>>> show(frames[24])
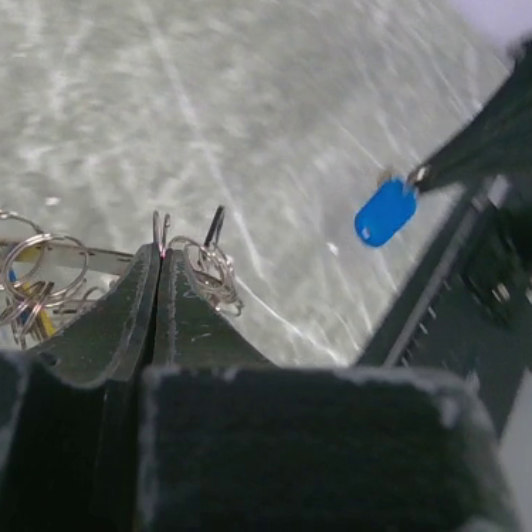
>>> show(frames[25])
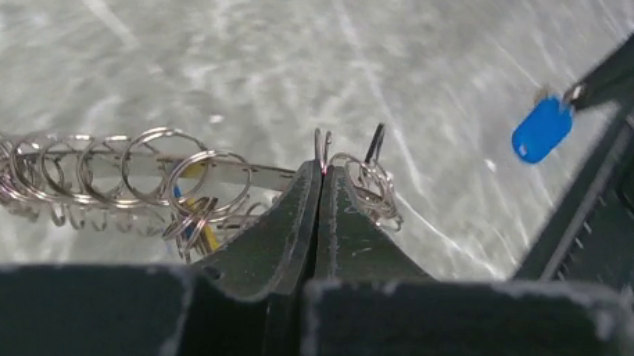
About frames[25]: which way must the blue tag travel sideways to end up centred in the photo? left
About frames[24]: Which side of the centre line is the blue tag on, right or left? right
